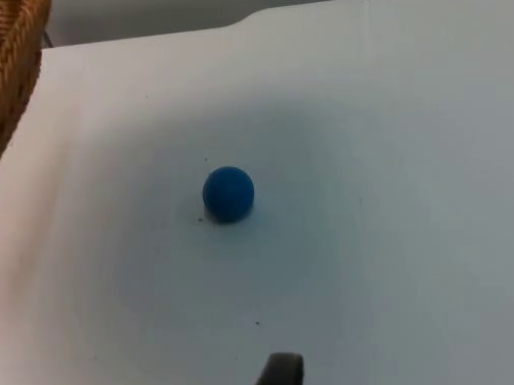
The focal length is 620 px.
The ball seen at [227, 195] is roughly 40 millimetres across.
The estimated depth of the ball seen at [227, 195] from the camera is 471 millimetres.
